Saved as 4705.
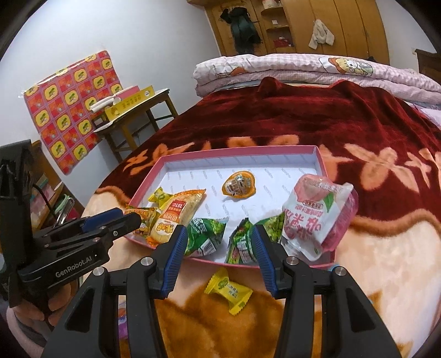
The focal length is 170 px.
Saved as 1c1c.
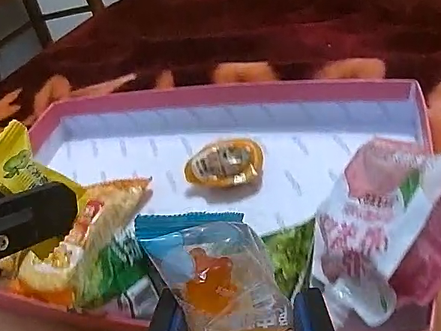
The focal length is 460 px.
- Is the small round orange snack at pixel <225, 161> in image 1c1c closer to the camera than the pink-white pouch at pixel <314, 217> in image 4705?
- no
